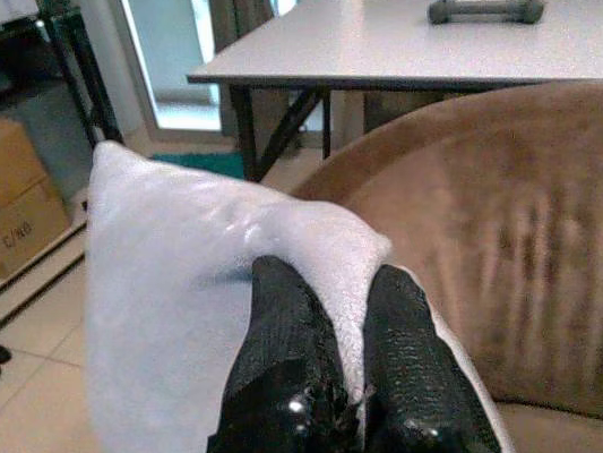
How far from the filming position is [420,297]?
2.95 inches

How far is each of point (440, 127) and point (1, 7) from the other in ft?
4.422

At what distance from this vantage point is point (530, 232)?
0.506 m

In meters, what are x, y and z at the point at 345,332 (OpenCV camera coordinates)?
(0.007, 0.016, 0.068)

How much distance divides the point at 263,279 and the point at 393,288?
0.022 meters

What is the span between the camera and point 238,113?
0.827m

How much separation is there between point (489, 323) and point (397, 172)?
20.5cm

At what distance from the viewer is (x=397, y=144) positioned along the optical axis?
0.542 metres

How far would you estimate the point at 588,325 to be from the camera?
50.3 centimetres

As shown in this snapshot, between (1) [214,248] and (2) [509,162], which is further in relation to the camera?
(2) [509,162]

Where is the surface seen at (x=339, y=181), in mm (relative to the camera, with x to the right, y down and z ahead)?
(44, -50, 524)

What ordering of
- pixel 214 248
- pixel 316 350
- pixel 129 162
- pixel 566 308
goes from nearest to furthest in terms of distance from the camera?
pixel 316 350, pixel 214 248, pixel 129 162, pixel 566 308

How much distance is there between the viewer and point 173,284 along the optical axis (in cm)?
12.4

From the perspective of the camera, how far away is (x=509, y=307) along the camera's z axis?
522 millimetres

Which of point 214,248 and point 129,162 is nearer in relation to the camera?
point 214,248

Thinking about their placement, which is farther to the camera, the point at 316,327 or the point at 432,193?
the point at 432,193

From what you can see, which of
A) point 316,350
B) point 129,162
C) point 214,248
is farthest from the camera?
point 129,162

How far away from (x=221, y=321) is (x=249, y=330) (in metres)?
0.042

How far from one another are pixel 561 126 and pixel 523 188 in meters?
0.082

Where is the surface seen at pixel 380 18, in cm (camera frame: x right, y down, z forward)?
(16.1, -41.9, 93.3)

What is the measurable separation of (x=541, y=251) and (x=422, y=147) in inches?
6.86

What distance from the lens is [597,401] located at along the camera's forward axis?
0.533 metres

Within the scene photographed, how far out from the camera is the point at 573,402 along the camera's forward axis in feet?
1.801
